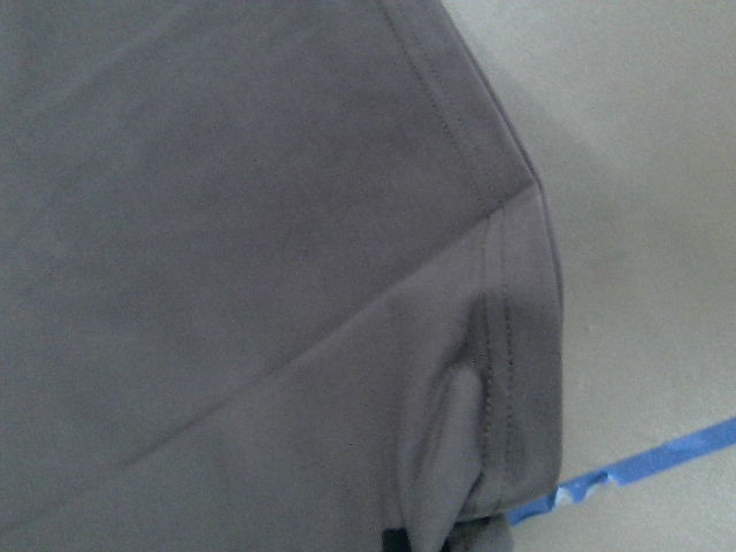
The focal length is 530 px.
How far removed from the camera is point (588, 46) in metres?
0.207

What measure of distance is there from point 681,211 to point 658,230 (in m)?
0.011

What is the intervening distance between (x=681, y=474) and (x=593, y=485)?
0.110 ft

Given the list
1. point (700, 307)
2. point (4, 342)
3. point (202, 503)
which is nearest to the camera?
point (700, 307)

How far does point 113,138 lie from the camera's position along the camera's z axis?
0.817ft

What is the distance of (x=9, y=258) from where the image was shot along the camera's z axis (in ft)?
0.847

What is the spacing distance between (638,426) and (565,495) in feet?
0.134

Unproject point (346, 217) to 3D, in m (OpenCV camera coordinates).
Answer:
(-0.010, -0.024, 0.227)

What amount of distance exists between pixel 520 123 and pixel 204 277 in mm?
151

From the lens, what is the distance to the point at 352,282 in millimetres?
224

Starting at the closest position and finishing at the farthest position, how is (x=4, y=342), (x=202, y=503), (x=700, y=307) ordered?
(x=700, y=307), (x=202, y=503), (x=4, y=342)

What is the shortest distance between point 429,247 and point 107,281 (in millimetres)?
152

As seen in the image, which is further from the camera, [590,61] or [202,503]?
[202,503]

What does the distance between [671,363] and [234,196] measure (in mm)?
195

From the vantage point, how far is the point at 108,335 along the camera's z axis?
249mm

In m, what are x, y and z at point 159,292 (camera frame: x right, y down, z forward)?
(-0.097, 0.008, 0.245)

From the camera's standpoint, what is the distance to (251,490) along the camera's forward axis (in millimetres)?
226

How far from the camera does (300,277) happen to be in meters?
0.231

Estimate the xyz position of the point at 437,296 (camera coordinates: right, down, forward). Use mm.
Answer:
(26, 8, 206)

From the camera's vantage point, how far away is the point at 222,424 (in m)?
0.233

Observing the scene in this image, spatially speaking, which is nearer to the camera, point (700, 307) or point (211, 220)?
point (700, 307)

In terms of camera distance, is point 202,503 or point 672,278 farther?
point 202,503

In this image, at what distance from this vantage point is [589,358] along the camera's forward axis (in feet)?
0.701
